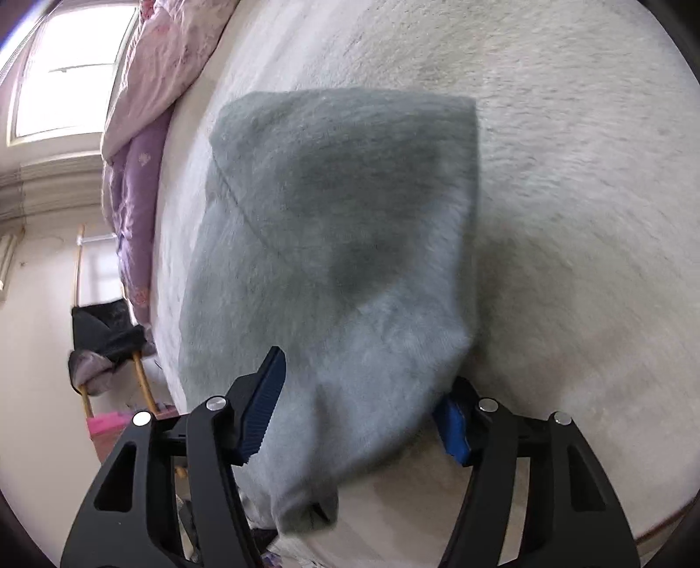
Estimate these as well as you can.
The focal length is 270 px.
Depth comparison of point (x=176, y=266) and point (x=519, y=321): the farther is point (x=176, y=266).
Point (x=140, y=385) sits deeper in the scene than point (x=175, y=260), by 28.6 in.
distance from point (x=140, y=385) to point (x=519, y=321) is roughly 69.1 in
The scene depth at point (x=200, y=176) is 11.7 in.
Point (x=556, y=224) has a depth from the camera of 3.3 in.
Relative to the camera, point (x=164, y=327) sits at a depth of 22.6 in.
